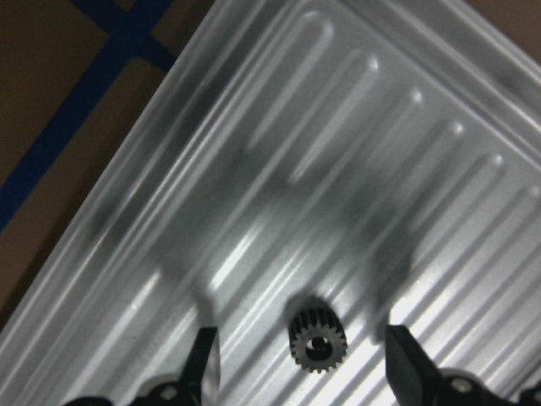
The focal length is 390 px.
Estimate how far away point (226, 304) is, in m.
0.15
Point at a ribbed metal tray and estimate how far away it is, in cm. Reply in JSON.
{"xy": [339, 151], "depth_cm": 14.3}
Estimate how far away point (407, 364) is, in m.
0.12
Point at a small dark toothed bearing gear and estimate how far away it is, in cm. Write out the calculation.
Location: (318, 344)
Edges: (311, 308), (323, 369)
Apparent span = √((323 − 311)² + (369 − 308)²) = 62 px
Real span ≈ 2.2 cm
Distance from the camera = focal length × real span / apparent span = 390 × 2.2 / 62 = 13.8 cm
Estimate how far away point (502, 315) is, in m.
0.15
